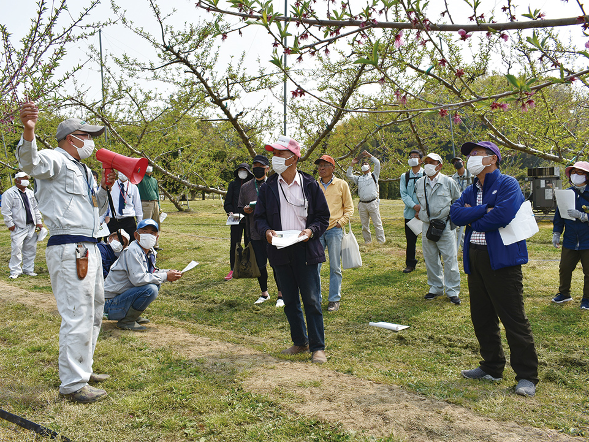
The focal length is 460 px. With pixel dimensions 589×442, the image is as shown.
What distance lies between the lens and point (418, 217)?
274 inches

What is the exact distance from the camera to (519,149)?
237 inches

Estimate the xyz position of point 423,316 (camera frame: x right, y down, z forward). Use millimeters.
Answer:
(1651, 1227, 5888)

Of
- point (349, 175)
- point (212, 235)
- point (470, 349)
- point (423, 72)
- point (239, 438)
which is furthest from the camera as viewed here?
point (212, 235)

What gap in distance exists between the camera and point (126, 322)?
17.9 feet

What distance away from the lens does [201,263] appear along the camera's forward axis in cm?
984

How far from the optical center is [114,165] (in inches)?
165

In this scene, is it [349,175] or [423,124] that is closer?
[349,175]

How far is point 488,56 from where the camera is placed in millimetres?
7128

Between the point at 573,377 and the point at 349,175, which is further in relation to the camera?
the point at 349,175

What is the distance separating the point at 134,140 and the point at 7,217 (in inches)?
221

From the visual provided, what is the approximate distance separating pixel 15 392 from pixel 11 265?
638 cm

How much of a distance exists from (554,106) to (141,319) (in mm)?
7623

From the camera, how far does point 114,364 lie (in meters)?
4.29

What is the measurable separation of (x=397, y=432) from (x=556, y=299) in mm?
4384

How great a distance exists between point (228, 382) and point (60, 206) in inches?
76.5

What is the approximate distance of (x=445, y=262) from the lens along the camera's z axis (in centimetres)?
655

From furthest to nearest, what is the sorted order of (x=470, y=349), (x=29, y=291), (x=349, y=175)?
(x=349, y=175)
(x=29, y=291)
(x=470, y=349)

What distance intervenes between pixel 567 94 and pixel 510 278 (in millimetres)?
8202

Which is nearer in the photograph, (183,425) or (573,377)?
(183,425)

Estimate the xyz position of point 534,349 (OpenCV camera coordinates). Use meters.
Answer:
(1.90, 1.02, 3.64)

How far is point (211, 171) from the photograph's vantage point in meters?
12.0

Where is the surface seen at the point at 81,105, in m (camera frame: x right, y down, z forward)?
(-4.65, -2.51, 9.98)
